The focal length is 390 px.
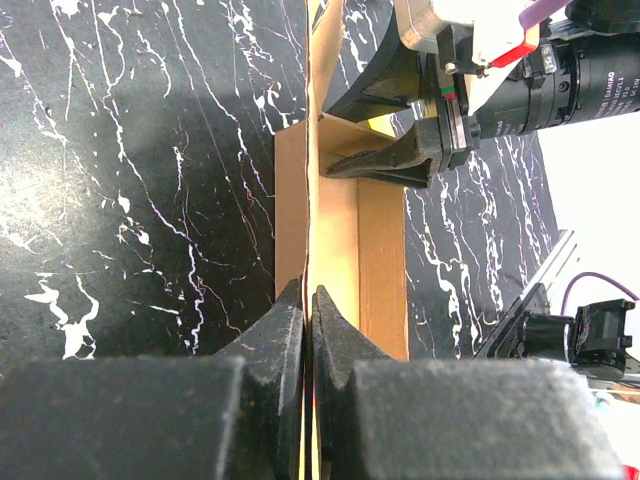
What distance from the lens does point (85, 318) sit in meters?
0.21

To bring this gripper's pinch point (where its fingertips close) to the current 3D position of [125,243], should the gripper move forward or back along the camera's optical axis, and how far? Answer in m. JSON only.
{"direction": "forward", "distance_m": 0.072}

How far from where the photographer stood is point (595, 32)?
20.9cm

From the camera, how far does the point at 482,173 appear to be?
515mm

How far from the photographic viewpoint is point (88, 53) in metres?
0.21

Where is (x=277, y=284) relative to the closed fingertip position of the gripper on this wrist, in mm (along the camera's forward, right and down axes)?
(137, -24, 12)

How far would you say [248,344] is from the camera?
8.6 cm

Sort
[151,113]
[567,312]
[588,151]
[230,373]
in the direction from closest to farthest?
[230,373]
[151,113]
[588,151]
[567,312]

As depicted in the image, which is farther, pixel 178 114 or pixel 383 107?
pixel 383 107

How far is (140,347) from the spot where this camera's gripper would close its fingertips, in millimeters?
130

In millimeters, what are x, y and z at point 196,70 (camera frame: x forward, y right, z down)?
(256, -76, -113)

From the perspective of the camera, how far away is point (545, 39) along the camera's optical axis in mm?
213

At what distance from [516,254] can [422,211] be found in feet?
0.81

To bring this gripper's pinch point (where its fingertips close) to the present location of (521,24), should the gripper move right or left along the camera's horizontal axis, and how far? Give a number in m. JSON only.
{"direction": "right", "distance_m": 0.077}

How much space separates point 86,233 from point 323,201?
17.2 cm

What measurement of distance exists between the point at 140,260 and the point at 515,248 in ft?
1.73

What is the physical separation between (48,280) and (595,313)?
1.916 feet

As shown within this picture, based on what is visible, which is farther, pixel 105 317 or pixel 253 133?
pixel 253 133

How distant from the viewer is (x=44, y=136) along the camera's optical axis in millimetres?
198

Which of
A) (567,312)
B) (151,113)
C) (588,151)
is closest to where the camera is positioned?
(151,113)

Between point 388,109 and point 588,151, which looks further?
point 588,151

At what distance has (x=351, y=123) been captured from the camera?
27.9 cm

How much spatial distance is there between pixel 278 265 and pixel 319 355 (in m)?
0.21

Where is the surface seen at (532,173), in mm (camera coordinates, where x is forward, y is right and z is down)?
(631, 356, -112)

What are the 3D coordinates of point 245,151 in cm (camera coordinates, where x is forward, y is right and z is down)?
(27.7, -4.8, -6.4)

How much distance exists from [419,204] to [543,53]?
0.704 ft

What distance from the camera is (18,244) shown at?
0.19 metres
